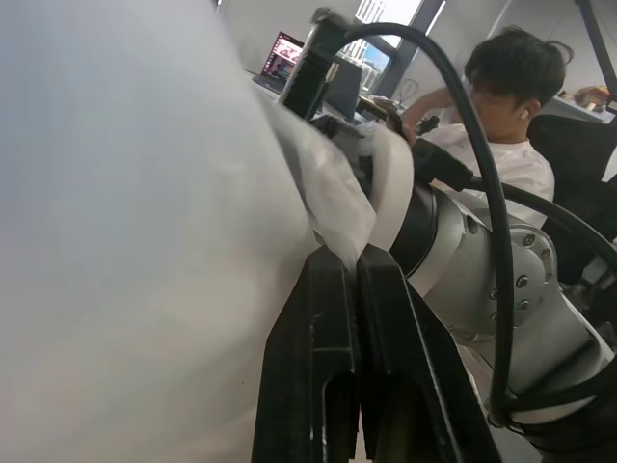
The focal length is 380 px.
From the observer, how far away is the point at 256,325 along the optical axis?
0.092m

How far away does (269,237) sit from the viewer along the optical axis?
0.088 metres

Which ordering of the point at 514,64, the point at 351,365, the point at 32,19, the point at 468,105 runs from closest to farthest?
the point at 351,365 → the point at 32,19 → the point at 468,105 → the point at 514,64

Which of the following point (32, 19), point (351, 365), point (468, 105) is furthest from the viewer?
point (468, 105)

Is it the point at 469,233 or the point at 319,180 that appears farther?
the point at 469,233

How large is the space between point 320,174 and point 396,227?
50mm

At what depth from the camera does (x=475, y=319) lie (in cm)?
17.1

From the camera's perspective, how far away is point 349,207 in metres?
0.086

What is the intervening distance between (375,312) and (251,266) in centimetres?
3.4

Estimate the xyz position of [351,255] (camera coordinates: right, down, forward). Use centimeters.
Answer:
(0.9, 0.5, 8.1)

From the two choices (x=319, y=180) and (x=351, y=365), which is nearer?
(x=351, y=365)

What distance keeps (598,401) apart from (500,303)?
9.0 cm

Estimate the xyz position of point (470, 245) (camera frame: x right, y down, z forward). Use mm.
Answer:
(66, 6, 154)

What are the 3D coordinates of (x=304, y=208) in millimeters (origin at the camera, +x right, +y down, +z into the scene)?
(-1, -5, 88)

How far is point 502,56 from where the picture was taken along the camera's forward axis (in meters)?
0.880

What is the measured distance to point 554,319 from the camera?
184 mm

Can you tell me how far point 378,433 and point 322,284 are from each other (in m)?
0.027

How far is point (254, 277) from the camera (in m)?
0.090

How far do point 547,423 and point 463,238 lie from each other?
117mm

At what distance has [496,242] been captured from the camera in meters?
0.141

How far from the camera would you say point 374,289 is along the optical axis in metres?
0.070

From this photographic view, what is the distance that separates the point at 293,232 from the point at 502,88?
3.244ft

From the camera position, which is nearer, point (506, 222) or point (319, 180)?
point (319, 180)
